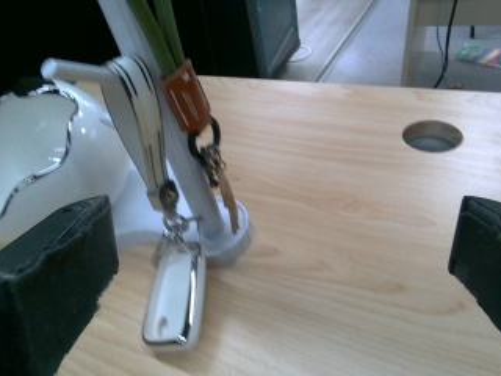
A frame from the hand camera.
### How long is the orange tag at its longest point? Write numbers in words.
Three centimetres.

### At what distance from the camera does the cross peg appear? Write numbers in words.
Thirteen centimetres.

### Of the two, the silver-and-white strap and the glossy white key fob, which is closest to the camera?
The silver-and-white strap.

